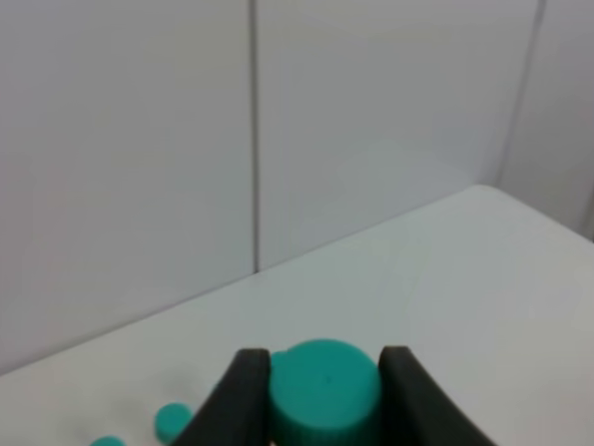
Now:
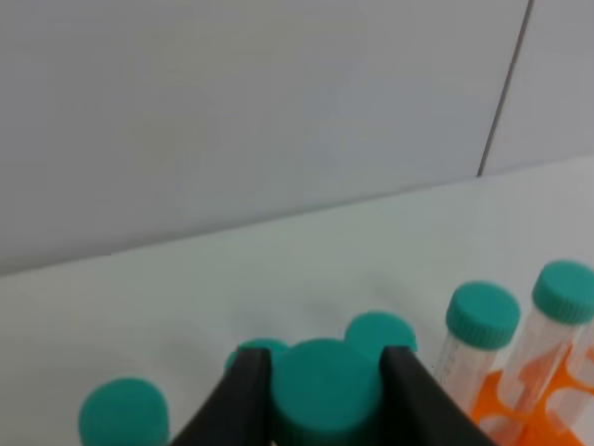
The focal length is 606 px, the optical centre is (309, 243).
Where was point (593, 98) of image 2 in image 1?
[333, 208]
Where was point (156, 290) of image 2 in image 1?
out of view
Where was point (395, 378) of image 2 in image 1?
on the gripper
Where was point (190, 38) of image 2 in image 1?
out of view
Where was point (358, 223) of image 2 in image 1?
[161, 333]
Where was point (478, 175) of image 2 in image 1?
[258, 275]
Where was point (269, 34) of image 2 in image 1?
[58, 225]
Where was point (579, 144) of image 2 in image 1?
[334, 238]
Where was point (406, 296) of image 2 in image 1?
[194, 390]
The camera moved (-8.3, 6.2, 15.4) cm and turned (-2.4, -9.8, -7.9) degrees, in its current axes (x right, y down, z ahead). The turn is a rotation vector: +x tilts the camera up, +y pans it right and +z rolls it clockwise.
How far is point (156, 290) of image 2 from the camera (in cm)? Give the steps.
In image 1: out of view, so can't triangulate
Depth by eye: about 36.5 cm
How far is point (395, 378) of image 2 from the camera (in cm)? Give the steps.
In image 1: it moves with the camera, so can't triangulate
Depth by eye: about 10.1 cm
